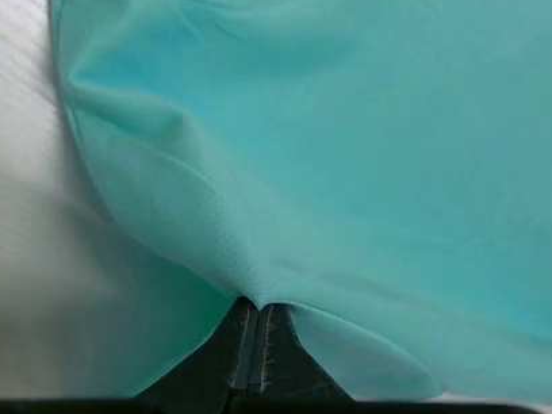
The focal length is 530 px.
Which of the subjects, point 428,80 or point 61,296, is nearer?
point 61,296

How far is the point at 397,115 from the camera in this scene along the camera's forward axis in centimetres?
25.2

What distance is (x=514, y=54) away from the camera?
0.29 m

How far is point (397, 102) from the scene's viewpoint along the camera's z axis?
9.81 inches

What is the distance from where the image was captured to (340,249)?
25.4 cm

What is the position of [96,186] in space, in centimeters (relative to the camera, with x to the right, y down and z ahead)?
(-6.1, -0.7, 18.2)

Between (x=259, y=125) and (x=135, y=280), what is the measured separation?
0.08m

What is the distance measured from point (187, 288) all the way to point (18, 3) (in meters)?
0.11

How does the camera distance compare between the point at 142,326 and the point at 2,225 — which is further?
the point at 142,326

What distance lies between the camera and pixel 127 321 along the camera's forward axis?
203 mm

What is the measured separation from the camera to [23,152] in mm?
168

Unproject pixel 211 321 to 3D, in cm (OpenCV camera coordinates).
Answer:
(-2.7, 4.9, 22.3)

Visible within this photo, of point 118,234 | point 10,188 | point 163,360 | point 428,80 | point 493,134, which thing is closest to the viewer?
point 10,188

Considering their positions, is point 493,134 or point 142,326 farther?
point 493,134

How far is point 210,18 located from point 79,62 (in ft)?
0.15

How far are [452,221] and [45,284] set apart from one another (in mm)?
214

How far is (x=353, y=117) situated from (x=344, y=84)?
1.6 centimetres

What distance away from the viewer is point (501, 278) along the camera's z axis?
1.118 feet

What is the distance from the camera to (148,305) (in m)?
0.21

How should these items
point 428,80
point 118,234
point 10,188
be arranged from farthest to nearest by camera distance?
point 428,80 → point 118,234 → point 10,188

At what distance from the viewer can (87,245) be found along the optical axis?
187 millimetres

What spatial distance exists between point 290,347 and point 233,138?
0.386 ft

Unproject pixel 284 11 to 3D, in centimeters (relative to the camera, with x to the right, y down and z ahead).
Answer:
(0.3, -7.0, 19.8)
